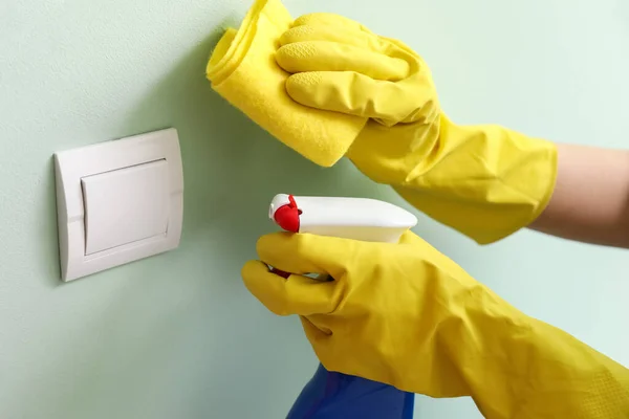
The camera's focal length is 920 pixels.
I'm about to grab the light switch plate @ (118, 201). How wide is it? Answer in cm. Just about 8.9 cm.
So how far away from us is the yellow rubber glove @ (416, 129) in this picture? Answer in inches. Somewhere near 23.3 in.
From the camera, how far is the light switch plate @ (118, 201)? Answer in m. 0.543 m.
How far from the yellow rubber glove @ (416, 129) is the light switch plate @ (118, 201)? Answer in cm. Around 19.5 cm, point to point.
